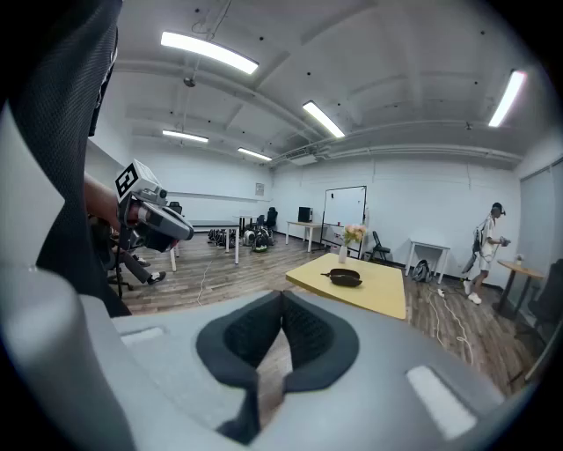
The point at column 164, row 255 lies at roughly 2.3 m from the camera.
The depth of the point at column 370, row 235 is 3.2 m.
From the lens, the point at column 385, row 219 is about 2.9 m away.
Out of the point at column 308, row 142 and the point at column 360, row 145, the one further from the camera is the point at column 308, row 142.
